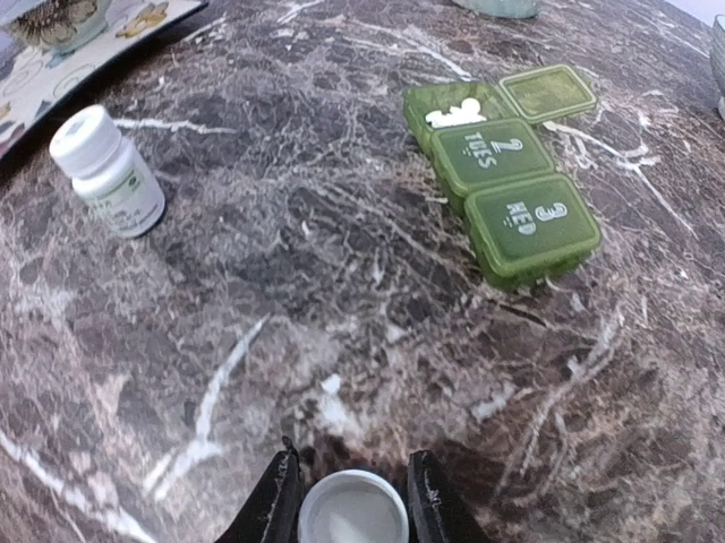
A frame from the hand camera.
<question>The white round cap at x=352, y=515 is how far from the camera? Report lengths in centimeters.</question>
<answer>9.1 centimeters</answer>
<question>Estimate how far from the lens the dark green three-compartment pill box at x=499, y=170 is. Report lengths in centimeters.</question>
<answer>11.7 centimeters</answer>
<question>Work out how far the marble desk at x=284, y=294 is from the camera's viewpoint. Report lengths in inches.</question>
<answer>5.0 inches</answer>
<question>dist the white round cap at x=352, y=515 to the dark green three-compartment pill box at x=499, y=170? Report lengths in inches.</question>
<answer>4.4 inches</answer>
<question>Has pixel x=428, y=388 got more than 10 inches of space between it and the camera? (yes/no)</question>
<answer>no</answer>
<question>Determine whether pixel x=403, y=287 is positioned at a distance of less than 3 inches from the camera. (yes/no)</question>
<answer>no</answer>
